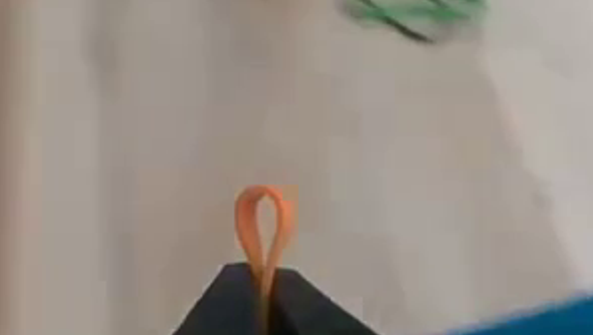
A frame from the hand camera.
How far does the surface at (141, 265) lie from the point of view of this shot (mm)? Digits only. 259
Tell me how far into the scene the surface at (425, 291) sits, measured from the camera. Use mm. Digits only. 277
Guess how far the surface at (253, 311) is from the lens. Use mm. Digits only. 86
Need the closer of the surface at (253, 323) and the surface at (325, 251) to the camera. surface at (253, 323)
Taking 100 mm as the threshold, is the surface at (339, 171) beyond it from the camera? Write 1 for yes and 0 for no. 1
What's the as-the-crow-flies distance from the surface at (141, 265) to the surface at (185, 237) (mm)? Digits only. 22
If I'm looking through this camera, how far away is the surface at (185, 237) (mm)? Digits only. 270
